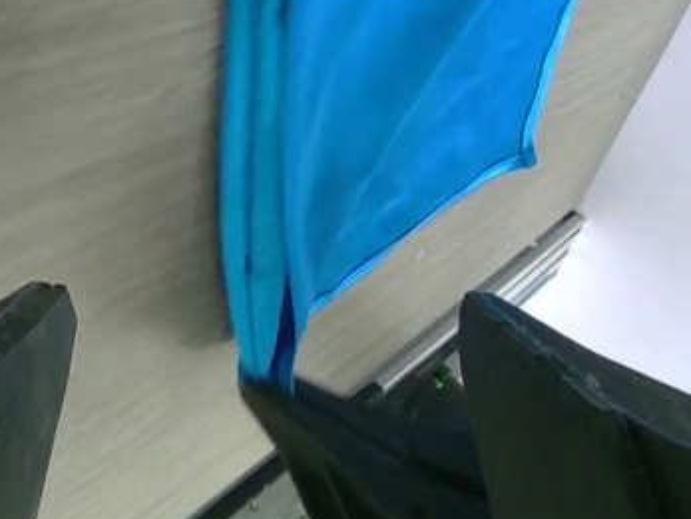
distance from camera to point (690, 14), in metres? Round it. 0.67
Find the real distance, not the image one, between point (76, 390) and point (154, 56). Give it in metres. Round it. 0.11
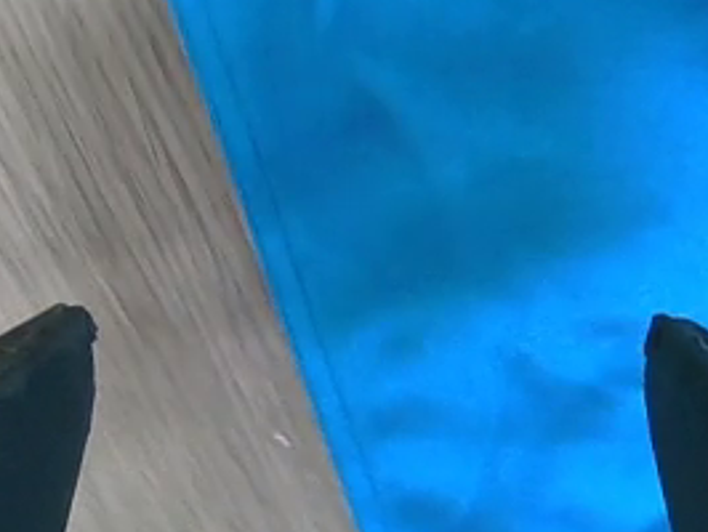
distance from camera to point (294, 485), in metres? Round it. 0.21
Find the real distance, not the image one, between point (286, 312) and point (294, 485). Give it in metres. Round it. 0.04
